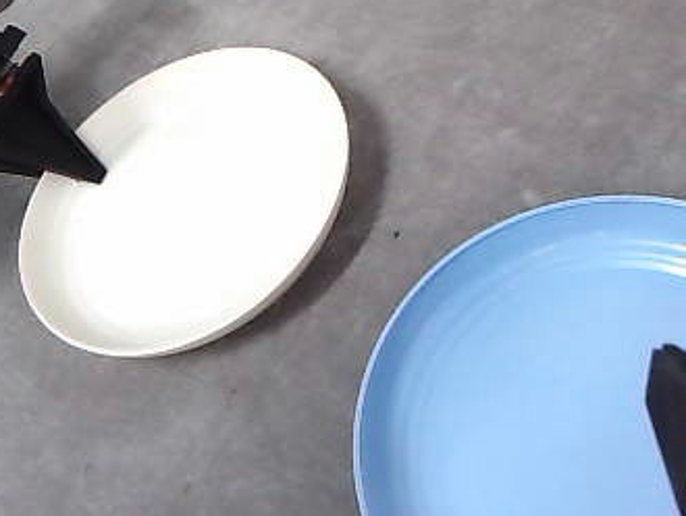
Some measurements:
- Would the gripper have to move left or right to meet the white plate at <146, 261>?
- Hmm, left.
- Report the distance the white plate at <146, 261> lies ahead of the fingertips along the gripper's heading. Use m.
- 0.341 m along the approach axis.
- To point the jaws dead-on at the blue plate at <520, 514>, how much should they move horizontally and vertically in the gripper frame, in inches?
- The in-plane displacement from the gripper axis to the blue plate at <520, 514> amounts to 3.2 in to the right and 7.3 in down.
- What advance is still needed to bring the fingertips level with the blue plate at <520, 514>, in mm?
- 178 mm along the approach axis.
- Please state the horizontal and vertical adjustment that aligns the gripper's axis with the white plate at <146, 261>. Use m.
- It's 0.084 m to the left and 0.162 m down.
